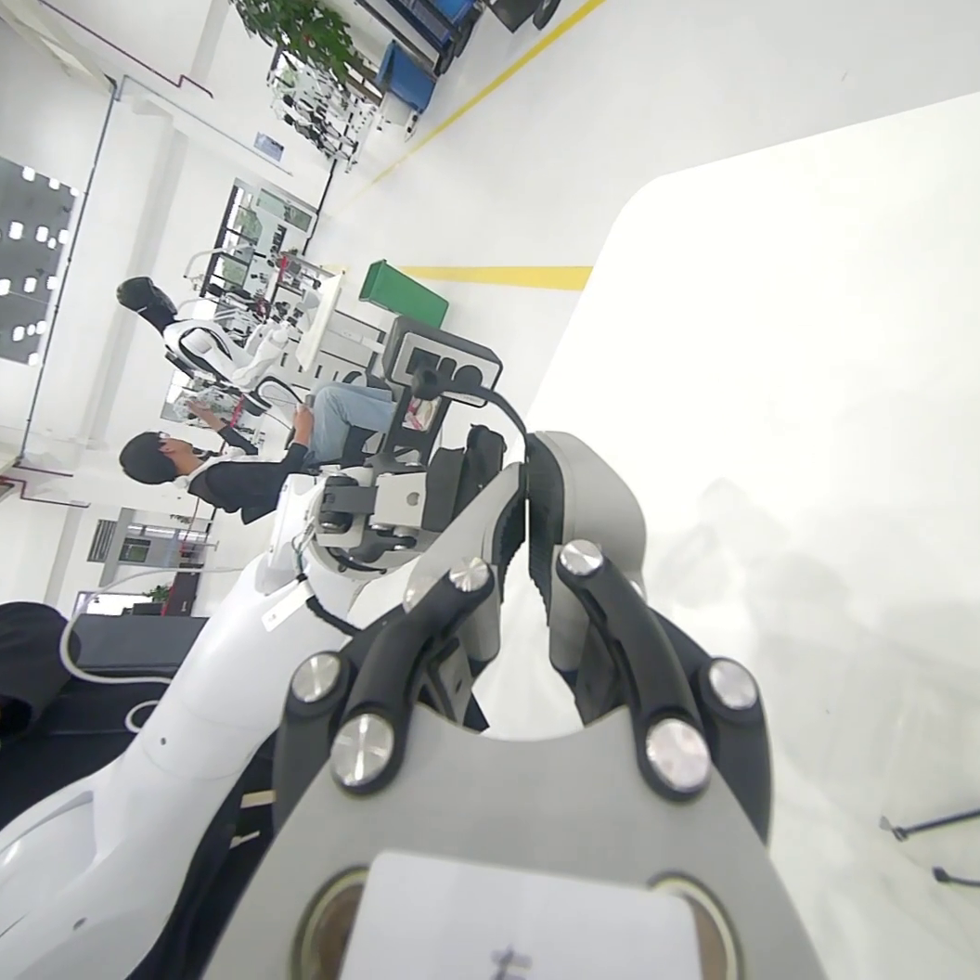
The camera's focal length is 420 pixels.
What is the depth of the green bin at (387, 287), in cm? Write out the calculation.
Physical size ≈ 48.5 cm
Opposite edges: (366, 277), (447, 308)
Size in pixels = √((447 − 366)² + (308 − 277)²) = 87 px
Depth = focal length × physical size / size in pixels = 420 × 48.5 / 87 = 234.1 cm
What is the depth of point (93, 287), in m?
4.876
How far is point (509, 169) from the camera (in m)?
2.407
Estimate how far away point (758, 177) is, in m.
0.358
